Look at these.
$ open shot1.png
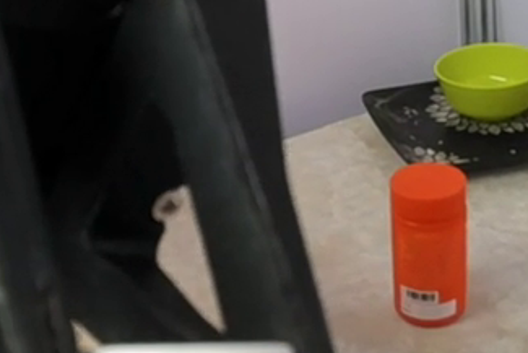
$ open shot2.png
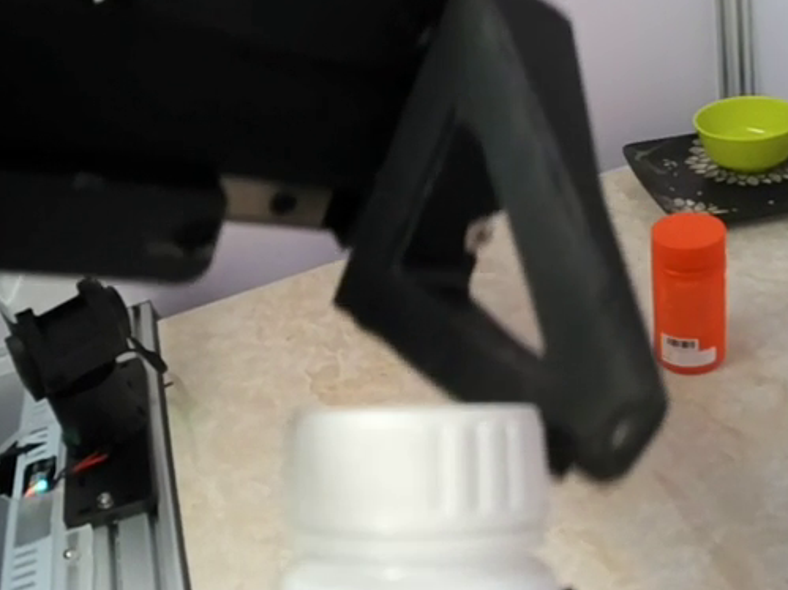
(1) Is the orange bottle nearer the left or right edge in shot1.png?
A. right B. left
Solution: A.
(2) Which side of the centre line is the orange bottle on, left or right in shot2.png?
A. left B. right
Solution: B.
